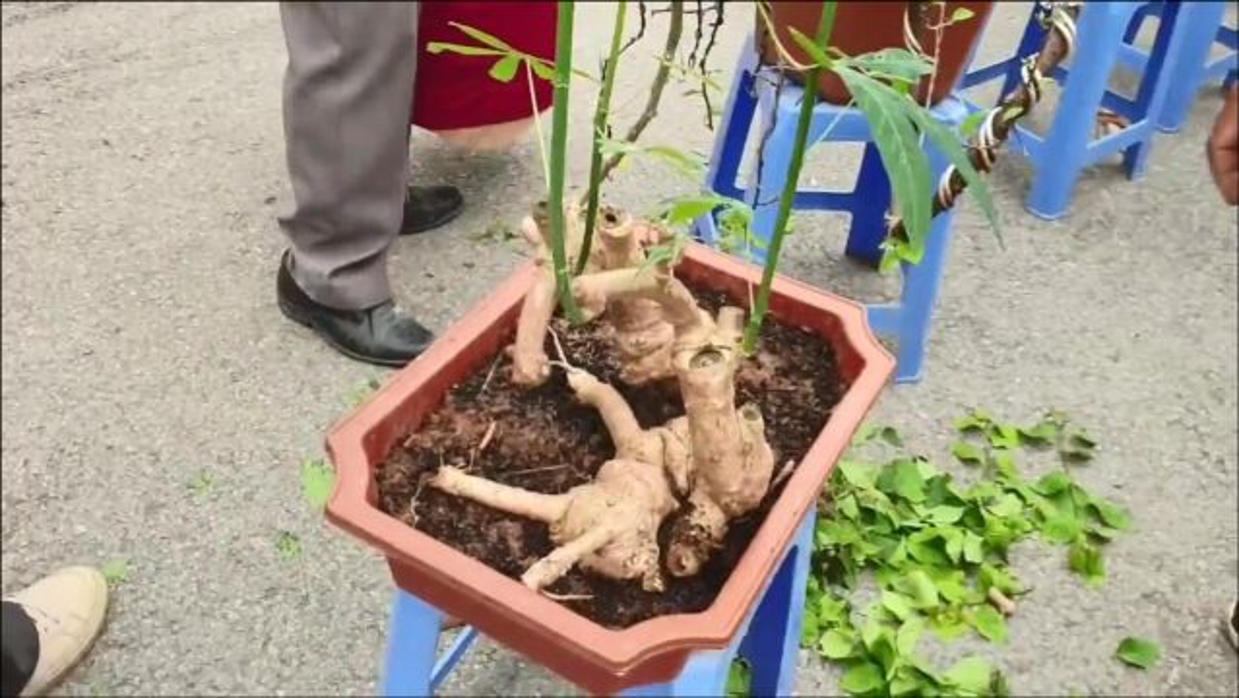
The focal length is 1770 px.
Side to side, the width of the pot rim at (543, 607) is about 0.40 meters.
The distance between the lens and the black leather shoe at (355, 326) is 3.08 meters.
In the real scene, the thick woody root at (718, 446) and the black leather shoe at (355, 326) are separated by 1.45 meters, point to point.
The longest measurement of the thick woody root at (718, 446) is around 0.27 meters.
